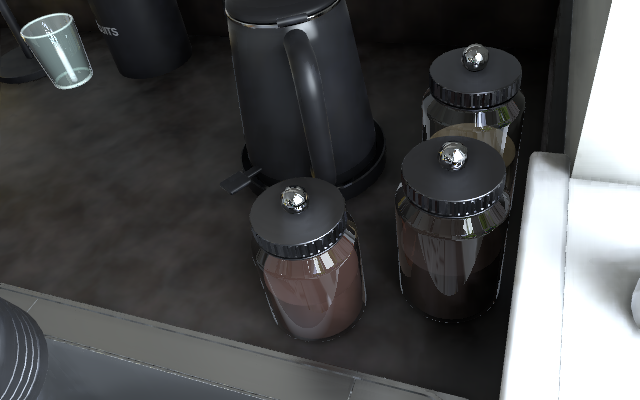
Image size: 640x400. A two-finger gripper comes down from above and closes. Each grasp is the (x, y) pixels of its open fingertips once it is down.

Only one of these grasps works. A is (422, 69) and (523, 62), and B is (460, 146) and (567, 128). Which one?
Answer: A

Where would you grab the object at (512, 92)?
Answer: [[422, 77], [527, 77]]

